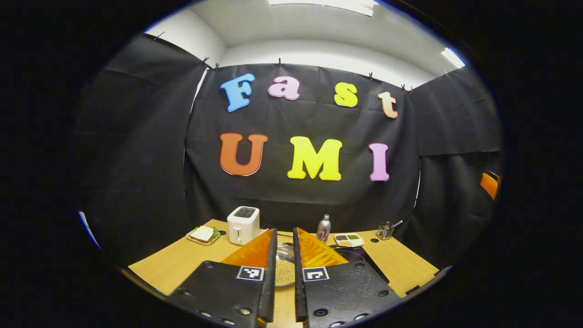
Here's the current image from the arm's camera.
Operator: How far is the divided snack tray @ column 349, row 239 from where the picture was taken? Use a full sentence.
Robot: Measured from the camera, the divided snack tray @ column 349, row 239 is 25.0in away.
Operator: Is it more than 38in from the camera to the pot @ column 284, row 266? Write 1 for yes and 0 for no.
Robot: 0
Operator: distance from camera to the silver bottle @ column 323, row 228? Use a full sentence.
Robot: The depth of the silver bottle @ column 323, row 228 is 24.0in.
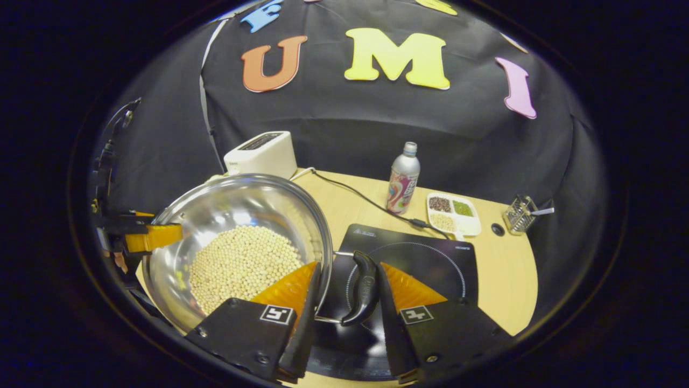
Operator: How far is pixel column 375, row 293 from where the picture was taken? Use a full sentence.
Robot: Measured from the camera, pixel column 375, row 293 is 4.1in away.
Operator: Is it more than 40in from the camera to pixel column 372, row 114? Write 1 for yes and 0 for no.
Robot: 0
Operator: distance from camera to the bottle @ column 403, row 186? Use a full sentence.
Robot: The depth of the bottle @ column 403, row 186 is 15.3in.
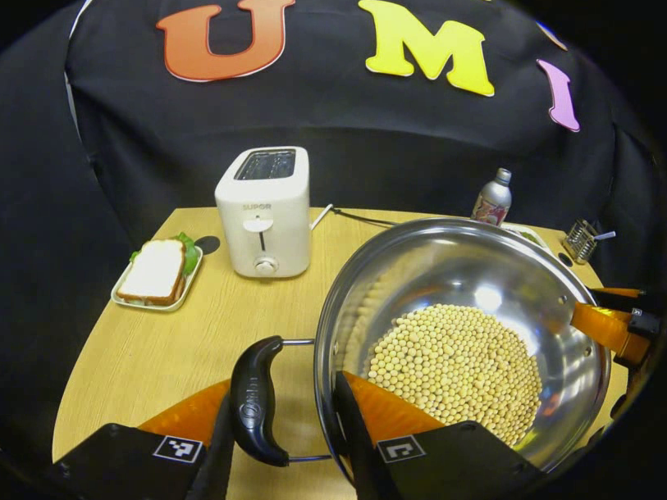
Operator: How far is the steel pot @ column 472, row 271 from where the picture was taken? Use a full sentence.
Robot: Measured from the camera, the steel pot @ column 472, row 271 is 8.7in away.
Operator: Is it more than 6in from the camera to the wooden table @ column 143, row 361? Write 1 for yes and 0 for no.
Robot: 1
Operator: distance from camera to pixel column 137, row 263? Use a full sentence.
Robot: The depth of pixel column 137, row 263 is 12.7in.
